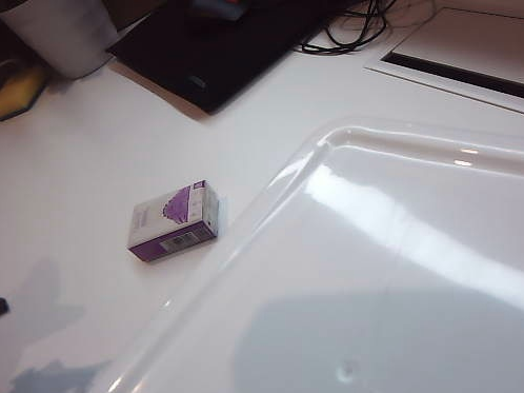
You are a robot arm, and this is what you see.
longest dimension the white-and-purple box
Reply in plain English. End to end, the white-and-purple box spans about 8.2 cm.
How wide does the hand have to open to take the white-and-purple box? Reply in plain English. The span of the white-and-purple box from edge to edge is 5.4 cm.
